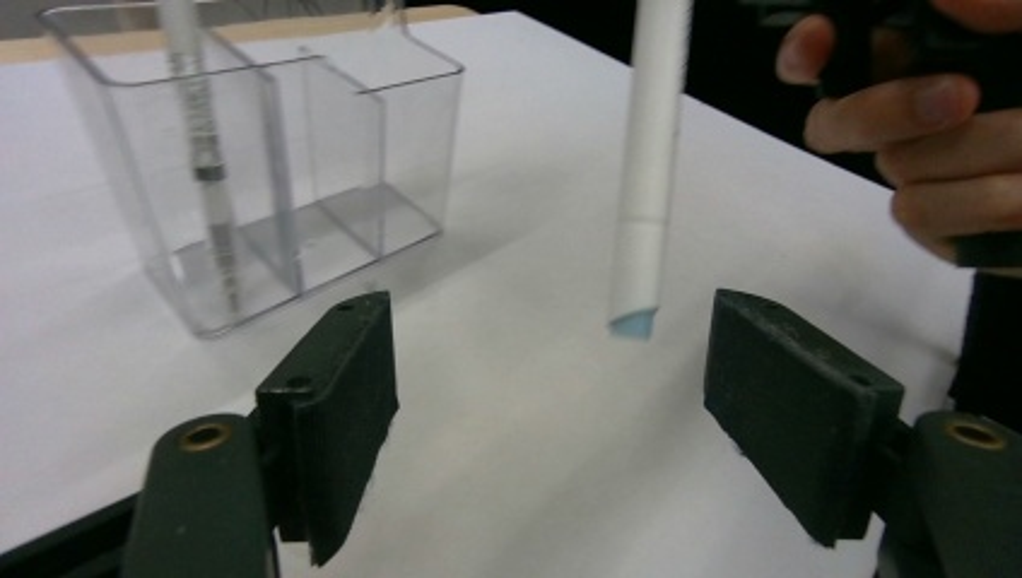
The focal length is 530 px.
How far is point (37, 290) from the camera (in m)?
0.207
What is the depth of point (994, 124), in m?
0.137
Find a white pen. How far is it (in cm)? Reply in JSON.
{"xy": [659, 44], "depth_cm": 13.8}
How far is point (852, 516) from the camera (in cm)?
7.0
